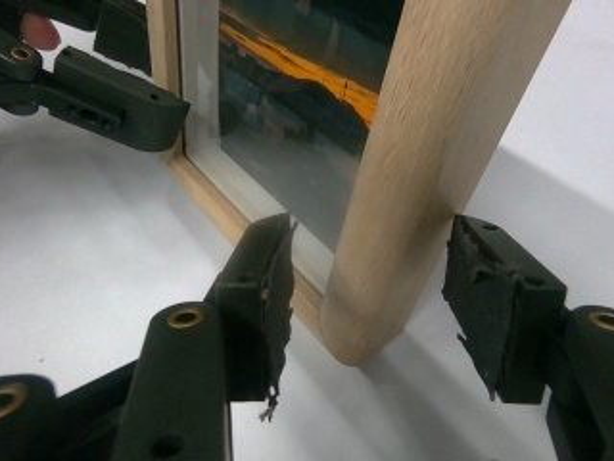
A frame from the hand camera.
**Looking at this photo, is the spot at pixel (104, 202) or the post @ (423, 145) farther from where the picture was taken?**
the spot at pixel (104, 202)

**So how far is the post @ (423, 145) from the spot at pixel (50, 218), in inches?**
7.3 in

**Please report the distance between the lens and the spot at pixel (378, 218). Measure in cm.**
8.0 cm

